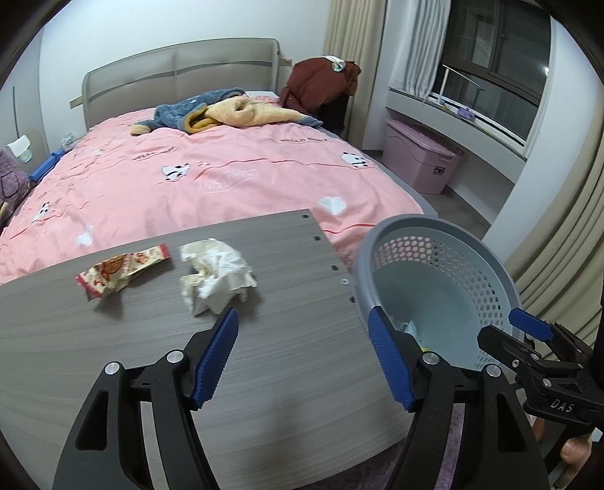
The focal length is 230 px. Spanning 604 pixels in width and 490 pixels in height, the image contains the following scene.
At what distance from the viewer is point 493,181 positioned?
1.376m

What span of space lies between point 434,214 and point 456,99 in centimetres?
188.7

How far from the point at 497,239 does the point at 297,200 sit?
1351 millimetres

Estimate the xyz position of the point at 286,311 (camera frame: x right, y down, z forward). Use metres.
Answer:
(-0.016, 0.053, 0.223)

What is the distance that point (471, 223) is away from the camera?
5.187ft

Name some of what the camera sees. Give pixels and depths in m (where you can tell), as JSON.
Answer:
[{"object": "pink cover", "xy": [211, 176], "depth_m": 0.490}, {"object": "red-and-white snack wrapper", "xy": [120, 270], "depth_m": 0.205}, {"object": "pink storage box", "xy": [419, 158], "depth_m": 1.519}, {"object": "crumpled white tissue", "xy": [214, 277]}, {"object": "grey wooden table", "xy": [150, 357], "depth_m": 0.167}]

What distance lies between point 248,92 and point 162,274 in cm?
200.8

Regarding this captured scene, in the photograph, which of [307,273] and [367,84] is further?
[367,84]

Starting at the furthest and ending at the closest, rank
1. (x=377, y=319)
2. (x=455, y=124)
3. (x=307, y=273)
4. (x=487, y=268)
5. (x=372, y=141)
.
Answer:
(x=372, y=141) > (x=455, y=124) > (x=487, y=268) > (x=307, y=273) > (x=377, y=319)

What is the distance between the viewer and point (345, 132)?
75.71 inches

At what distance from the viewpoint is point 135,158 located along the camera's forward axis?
1.920 feet

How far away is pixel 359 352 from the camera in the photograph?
0.201 metres

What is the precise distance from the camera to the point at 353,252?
46.5cm

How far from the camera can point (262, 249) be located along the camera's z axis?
0.275 meters

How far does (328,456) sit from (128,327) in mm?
222

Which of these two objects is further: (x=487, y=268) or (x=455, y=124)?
(x=455, y=124)

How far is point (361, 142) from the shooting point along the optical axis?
6.564 ft

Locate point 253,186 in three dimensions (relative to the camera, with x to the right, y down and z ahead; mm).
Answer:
(-104, -150, 468)
